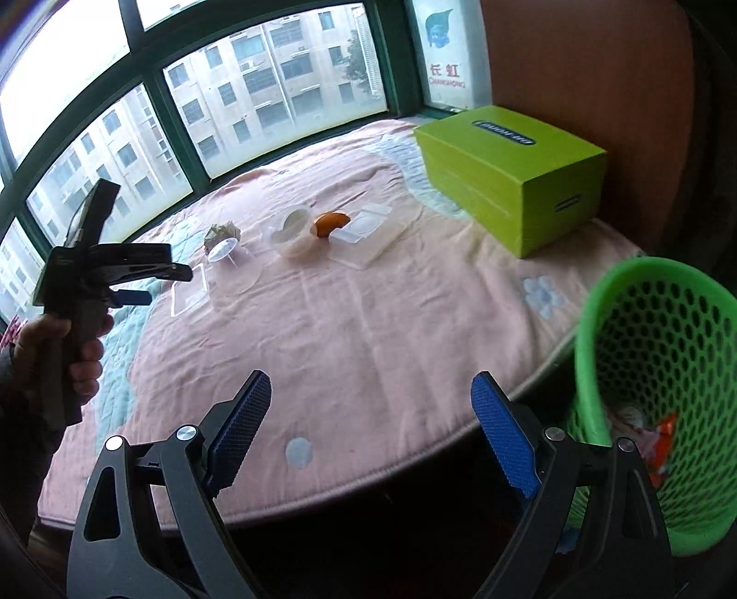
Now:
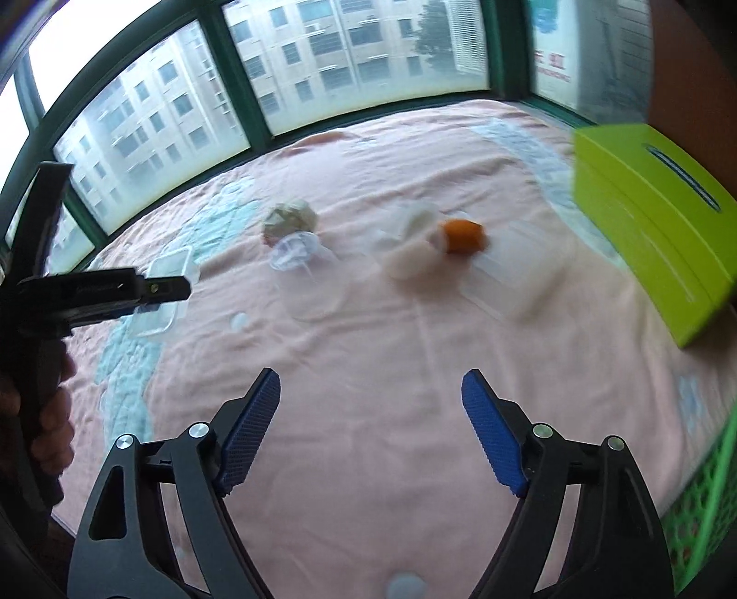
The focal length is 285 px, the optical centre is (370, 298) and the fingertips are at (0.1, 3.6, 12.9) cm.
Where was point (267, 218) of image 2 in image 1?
[206, 235]
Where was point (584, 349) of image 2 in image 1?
[417, 272]
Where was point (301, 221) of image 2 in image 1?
[228, 234]
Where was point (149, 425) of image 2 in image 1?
[131, 394]
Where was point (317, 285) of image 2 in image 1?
[241, 274]
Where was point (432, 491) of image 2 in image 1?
[308, 372]
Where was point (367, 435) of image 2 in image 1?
[269, 347]
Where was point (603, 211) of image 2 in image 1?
[443, 181]
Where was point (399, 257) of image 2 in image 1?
[292, 245]
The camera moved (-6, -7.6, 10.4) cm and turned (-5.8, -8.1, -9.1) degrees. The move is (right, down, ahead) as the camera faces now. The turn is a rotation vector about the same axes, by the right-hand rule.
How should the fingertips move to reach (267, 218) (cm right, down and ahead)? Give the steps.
Match in image 1: (206, 235)
Lens distortion: too large to triangulate
Estimated depth ≈ 24.4 cm
Right of the camera ≈ -9.6 cm
Down from the camera ≈ -7.4 cm
Offset = (right, down, depth) - fingertips = (-9.6, -7.4, 24.4) - (0.1, 3.6, 12.9) = (-9.7, -11.0, 11.5) cm
Between the fingers? no
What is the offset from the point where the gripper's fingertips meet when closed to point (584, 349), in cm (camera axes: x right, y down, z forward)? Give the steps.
Match in image 1: (417, 272)
Lens distortion: too large to triangulate
Estimated depth ≈ 15.2 cm
Right of the camera ≈ 14.7 cm
Down from the camera ≈ 3.5 cm
Offset = (right, down, depth) - fingertips = (14.7, 3.5, 15.2) - (0.1, 3.6, 12.9) = (14.6, -0.1, 2.3) cm
Between the fingers? no
